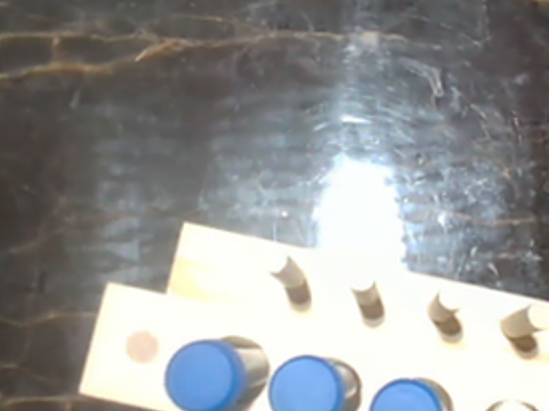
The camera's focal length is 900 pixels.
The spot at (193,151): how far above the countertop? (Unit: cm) 0.0
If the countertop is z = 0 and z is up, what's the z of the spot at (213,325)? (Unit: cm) 8.2
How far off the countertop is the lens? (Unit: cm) 35.9
